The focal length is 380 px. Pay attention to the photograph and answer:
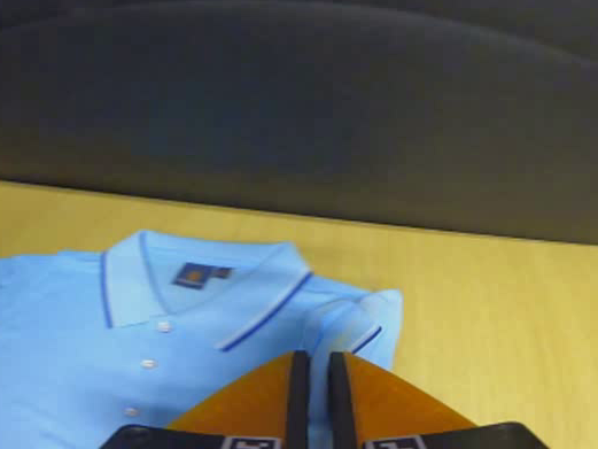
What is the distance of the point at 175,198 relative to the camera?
1.203 ft

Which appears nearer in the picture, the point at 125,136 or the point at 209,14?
the point at 209,14

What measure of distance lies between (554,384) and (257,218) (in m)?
0.324

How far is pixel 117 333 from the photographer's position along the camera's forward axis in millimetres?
241

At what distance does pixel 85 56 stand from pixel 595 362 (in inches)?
19.59

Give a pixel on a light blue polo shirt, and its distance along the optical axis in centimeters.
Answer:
(74,361), 22.4 centimeters

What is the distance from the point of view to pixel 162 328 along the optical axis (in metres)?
0.247

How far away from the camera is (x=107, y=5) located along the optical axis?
17.1 centimetres

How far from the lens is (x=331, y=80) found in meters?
0.215

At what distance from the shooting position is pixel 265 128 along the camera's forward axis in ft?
0.859

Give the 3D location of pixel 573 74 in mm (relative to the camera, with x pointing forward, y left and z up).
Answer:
(168, -176, 108)

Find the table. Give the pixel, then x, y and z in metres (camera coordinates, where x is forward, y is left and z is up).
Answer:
(534,361), at (0.231, -0.186, -0.127)

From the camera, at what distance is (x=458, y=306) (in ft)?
0.928

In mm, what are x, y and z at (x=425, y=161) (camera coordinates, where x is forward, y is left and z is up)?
(269, -98, 55)

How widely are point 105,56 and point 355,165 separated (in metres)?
0.217

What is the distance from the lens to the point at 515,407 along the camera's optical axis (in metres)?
0.200

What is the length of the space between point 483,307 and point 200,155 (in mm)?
286

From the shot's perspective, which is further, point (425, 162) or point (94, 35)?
point (425, 162)

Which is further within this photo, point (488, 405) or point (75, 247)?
point (75, 247)
